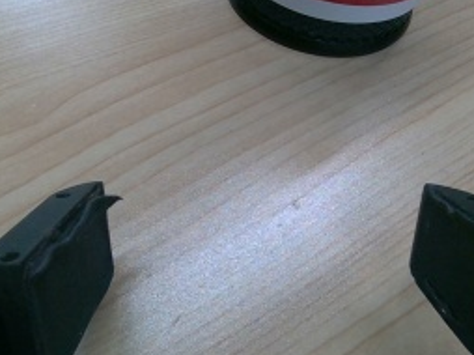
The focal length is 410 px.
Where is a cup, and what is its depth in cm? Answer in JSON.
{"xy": [327, 17], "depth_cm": 14.9}
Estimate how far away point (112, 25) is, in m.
0.159
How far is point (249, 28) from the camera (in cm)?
16.6
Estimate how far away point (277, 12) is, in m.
0.153
